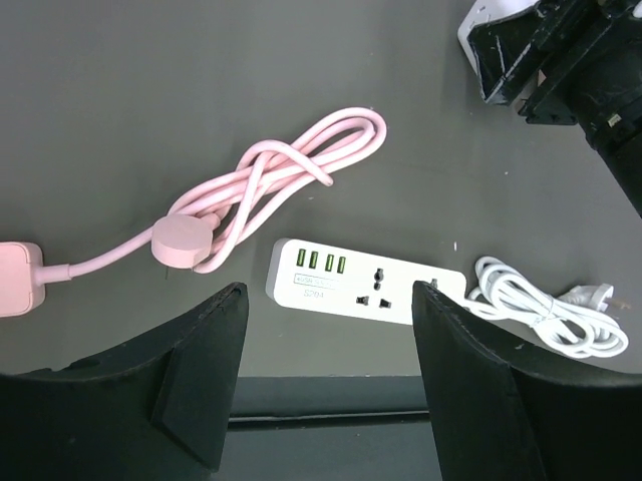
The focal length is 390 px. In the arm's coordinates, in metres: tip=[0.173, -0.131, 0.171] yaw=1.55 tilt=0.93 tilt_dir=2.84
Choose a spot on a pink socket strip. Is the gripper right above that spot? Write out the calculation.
Pink socket strip: pixel (275, 167)
Spot straight below the gripper: (258, 268)
Offset right in the picture ≈ 0.007 m
Offset up in the picture ≈ 0.072 m
Picture right, in the arm's axes = (cos(yaw), sin(yaw)) = (cos(1.55), sin(1.55)) = (0.021, 1.000)
Picture up, in the arm's axes = (-sin(yaw), cos(yaw)) = (-1.000, 0.021)
Move = offset right * picture right + offset up * picture up = 0.007 * (0.021, 1.000) + 0.072 * (-1.000, 0.021) = (-0.072, 0.009) m
Goal = tip + move = (0.173, -0.131) + (-0.072, 0.009) = (0.101, -0.122) m
Length of the move = sqrt((-0.072)^2 + 0.009^2) = 0.073 m
Lined up (within 0.02 m)? 0.073 >= 0.02, so no
